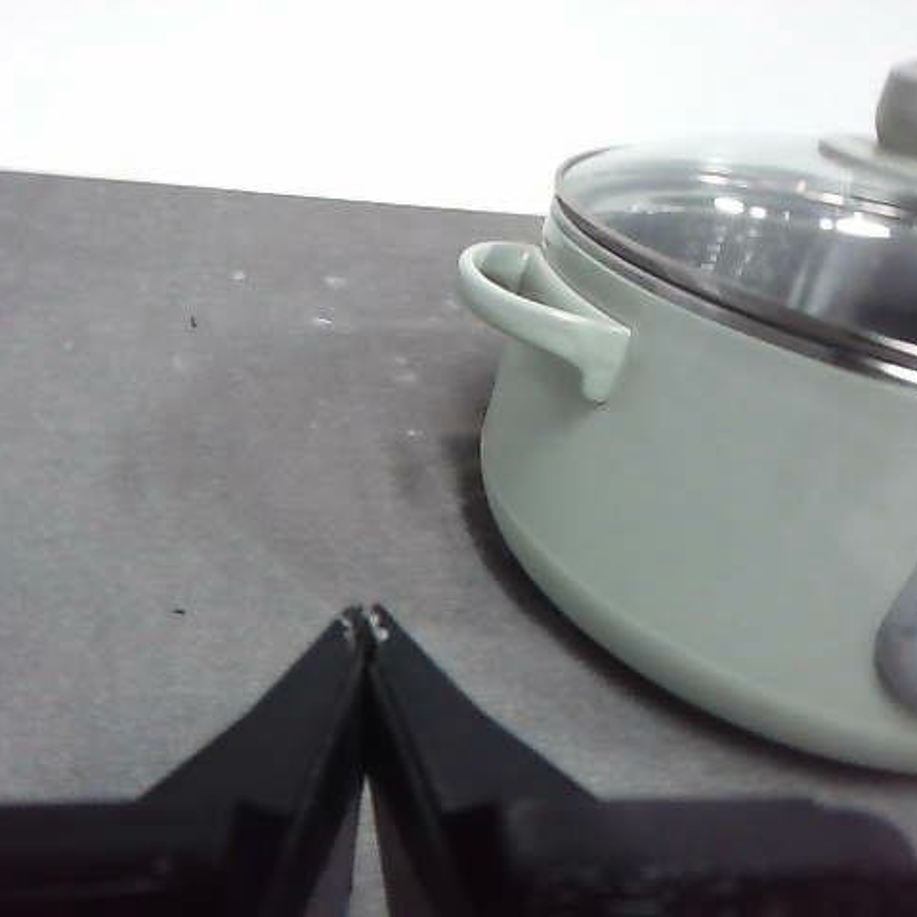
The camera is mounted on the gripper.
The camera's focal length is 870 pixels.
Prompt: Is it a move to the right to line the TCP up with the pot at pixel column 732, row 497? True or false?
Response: true

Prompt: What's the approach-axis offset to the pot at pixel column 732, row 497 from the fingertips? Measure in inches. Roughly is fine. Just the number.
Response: 4

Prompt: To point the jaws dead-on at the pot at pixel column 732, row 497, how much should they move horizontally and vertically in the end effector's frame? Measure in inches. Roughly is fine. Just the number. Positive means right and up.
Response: (4, -1)

